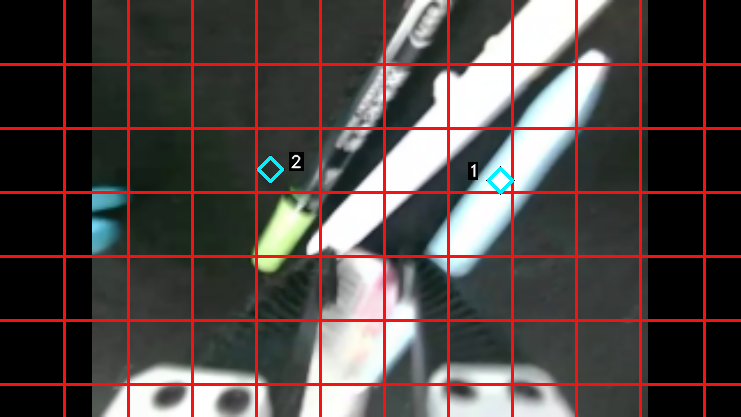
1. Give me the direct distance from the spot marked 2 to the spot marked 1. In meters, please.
around 0.065 meters
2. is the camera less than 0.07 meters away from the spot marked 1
no
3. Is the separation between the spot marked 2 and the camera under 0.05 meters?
no
